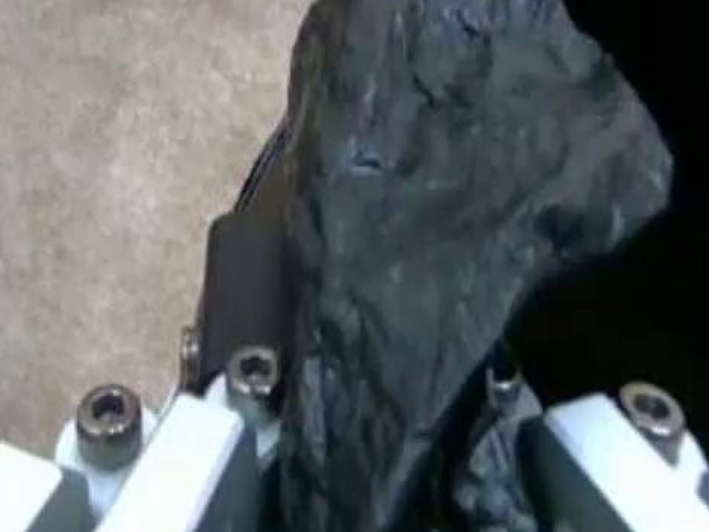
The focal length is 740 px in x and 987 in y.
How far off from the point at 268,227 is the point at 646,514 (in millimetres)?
67

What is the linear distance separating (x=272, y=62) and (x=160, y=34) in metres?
0.113

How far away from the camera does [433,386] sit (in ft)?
0.300

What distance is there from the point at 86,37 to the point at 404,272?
65.1 centimetres

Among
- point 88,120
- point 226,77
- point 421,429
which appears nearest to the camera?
point 421,429

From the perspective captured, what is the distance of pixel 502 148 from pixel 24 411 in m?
0.442

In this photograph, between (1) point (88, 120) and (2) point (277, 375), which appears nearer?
(2) point (277, 375)

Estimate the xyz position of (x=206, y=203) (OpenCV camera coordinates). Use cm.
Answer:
(-12.3, -3.9, 60.5)

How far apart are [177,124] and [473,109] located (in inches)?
22.55

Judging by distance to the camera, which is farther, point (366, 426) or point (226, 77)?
point (226, 77)

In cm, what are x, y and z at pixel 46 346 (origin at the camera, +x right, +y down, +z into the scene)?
(-21.4, 4.3, 49.6)

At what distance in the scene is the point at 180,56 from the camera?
27.41 inches

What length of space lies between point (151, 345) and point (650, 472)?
1.539 ft

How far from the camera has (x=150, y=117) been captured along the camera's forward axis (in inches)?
25.30

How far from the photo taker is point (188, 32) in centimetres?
71.9

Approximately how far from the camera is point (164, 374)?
511 millimetres

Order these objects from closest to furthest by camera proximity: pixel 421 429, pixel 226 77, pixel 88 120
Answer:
pixel 421 429 < pixel 88 120 < pixel 226 77

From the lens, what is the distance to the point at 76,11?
2.259 ft

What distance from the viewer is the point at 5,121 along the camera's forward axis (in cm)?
58.9

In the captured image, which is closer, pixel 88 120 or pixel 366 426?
pixel 366 426

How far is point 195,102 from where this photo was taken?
26.32 inches

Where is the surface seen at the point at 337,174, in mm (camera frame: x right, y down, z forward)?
(-2, -10, 103)

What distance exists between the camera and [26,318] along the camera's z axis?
50.3 cm
